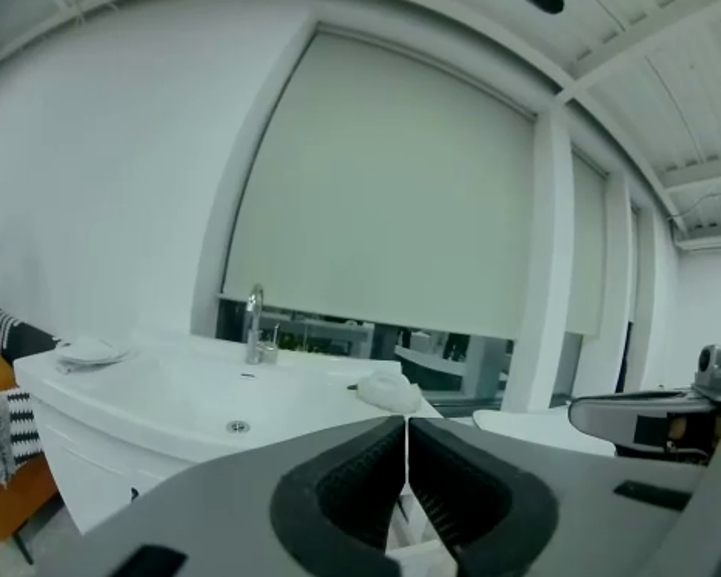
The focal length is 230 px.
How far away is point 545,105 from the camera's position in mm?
1106

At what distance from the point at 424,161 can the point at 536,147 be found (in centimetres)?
93.8

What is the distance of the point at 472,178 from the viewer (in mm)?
1116

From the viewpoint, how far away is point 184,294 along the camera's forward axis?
29.65 inches

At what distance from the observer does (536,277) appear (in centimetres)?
112.2

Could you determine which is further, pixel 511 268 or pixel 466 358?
pixel 466 358

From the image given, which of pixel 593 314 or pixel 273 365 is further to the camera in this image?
pixel 593 314

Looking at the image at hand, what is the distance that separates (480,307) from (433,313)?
0.280 m

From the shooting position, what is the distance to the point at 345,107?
3.324 feet

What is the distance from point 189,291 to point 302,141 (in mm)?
779

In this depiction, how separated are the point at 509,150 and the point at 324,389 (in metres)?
1.642

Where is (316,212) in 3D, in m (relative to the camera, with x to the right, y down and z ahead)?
(-0.194, -0.326, 0.996)

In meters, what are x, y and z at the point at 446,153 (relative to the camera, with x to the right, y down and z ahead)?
(0.430, -0.725, 1.093)

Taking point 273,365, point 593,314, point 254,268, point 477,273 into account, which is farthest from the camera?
point 593,314

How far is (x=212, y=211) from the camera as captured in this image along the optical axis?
0.783 meters

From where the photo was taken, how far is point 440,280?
1.081 meters

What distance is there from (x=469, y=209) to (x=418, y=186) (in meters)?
0.303

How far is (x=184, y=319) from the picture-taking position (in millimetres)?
752

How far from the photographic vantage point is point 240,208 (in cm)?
94.9

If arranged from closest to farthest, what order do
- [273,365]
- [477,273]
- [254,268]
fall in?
[273,365]
[254,268]
[477,273]

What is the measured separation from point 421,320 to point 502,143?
47.91 inches

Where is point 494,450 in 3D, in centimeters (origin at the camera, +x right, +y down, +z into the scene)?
(4.0, 5.1, 5.4)

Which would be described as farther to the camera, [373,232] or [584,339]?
[584,339]
